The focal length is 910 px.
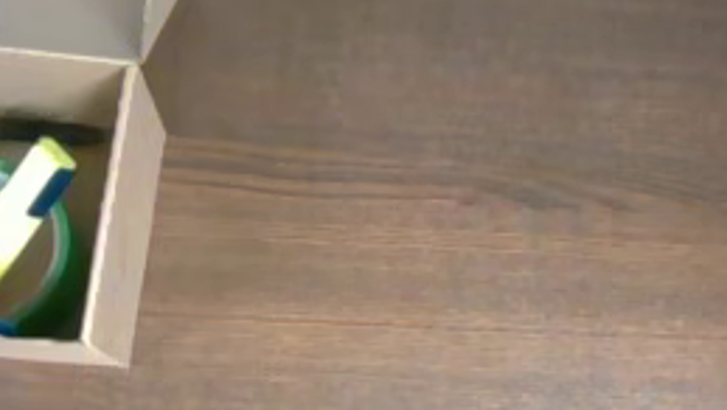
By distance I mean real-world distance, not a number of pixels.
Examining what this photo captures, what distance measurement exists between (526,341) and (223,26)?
25.8 cm

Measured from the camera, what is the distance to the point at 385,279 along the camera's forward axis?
0.518 meters

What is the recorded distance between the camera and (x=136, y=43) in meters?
0.445

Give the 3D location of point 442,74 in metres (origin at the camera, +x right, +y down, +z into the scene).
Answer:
(0.049, -0.080, 0.554)

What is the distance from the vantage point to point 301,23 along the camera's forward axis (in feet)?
1.825

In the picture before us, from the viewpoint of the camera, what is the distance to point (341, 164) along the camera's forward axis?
21.02 inches

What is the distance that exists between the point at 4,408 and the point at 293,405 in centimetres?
14.8

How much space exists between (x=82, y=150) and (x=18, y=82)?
5.9 centimetres

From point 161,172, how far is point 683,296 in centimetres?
31.1

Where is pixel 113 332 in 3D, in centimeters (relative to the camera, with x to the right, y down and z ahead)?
(-11.7, 6.0, 44.3)

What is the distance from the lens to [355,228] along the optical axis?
524 millimetres

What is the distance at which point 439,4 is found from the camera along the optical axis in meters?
0.566

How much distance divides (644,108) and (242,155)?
0.248 m

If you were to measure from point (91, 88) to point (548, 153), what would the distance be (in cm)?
26.3

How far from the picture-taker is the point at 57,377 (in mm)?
493

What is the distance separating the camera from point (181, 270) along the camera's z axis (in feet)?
1.680

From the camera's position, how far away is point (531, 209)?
1.754ft

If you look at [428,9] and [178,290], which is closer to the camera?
[178,290]

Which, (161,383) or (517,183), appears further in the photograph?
(517,183)

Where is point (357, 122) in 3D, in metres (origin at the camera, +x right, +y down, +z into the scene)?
(-0.002, -0.050, 0.542)
